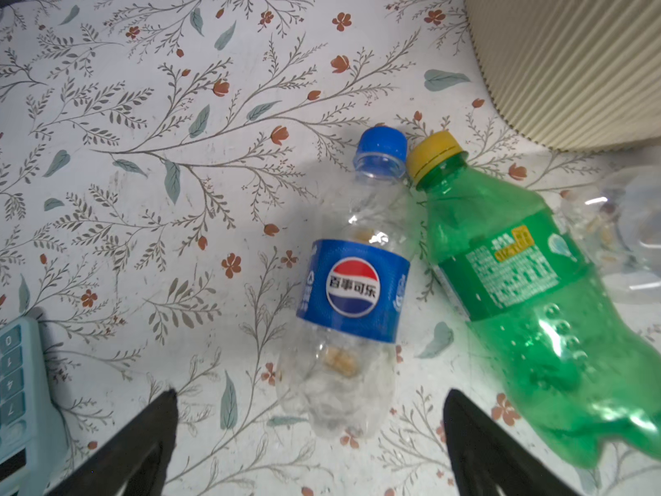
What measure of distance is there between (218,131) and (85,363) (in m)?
0.205

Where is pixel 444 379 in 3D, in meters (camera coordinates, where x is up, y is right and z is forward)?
(-0.076, 0.069, 0.178)

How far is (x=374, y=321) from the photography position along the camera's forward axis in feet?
0.443

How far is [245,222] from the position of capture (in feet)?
0.699

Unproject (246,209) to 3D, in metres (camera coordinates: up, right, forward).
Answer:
(0.028, -0.067, 0.215)

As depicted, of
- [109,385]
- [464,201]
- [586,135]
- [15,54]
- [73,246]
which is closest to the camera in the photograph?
[464,201]

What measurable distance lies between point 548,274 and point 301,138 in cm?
17.6

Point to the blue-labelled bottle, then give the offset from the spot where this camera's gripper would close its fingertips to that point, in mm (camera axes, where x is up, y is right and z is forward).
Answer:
(354, 279), offset (37, 20, 43)

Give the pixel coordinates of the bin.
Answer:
[581, 68]

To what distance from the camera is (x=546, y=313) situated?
12.6 centimetres

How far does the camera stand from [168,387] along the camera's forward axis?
0.195 m

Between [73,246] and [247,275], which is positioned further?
[73,246]

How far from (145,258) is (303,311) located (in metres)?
0.157

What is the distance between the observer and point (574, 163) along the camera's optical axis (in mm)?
195

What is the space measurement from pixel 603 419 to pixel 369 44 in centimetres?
25.8

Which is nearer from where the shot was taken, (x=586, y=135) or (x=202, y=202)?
(x=586, y=135)

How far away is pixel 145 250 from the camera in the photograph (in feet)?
0.716

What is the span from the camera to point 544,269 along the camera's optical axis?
0.127m

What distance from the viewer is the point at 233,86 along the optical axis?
0.785 feet
